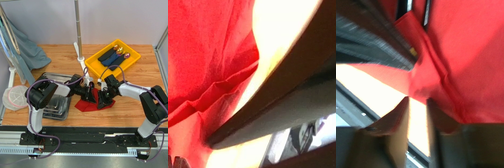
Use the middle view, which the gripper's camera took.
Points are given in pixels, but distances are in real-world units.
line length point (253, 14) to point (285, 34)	83 millimetres.
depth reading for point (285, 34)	308 millimetres.
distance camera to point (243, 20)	202 millimetres.
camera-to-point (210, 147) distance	183 millimetres.
